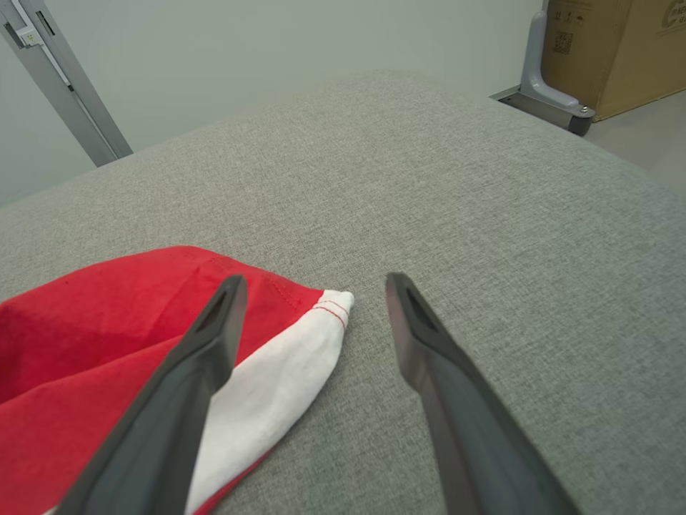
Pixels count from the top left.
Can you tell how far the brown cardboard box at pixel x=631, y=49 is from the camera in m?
0.81 m
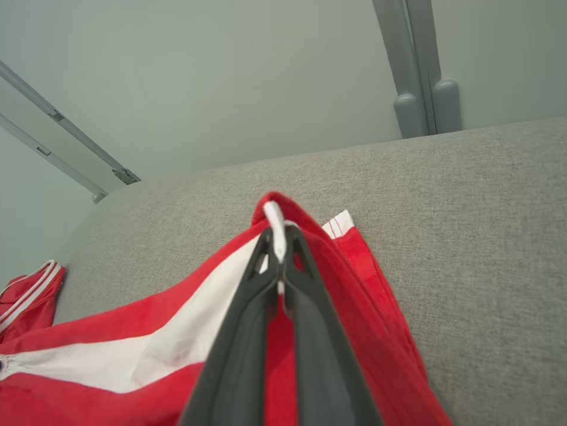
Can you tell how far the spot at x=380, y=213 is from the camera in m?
0.21 m
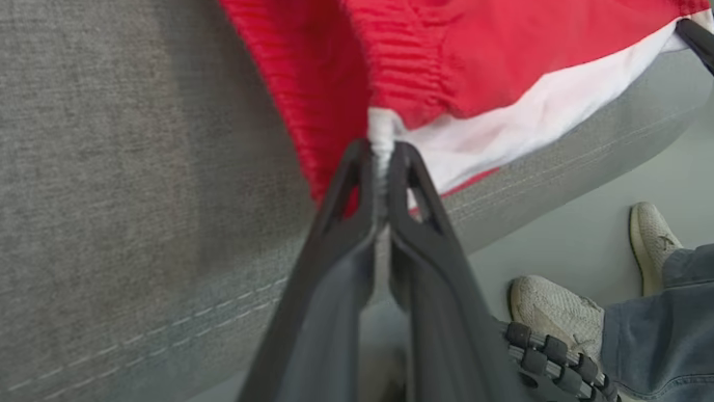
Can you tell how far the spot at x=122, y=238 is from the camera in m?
0.12 m
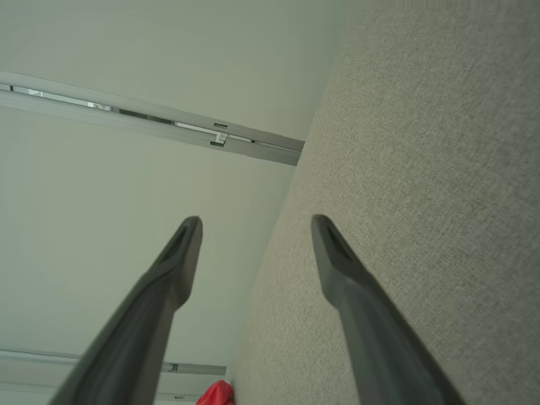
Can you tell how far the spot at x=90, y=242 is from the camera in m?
0.69 m
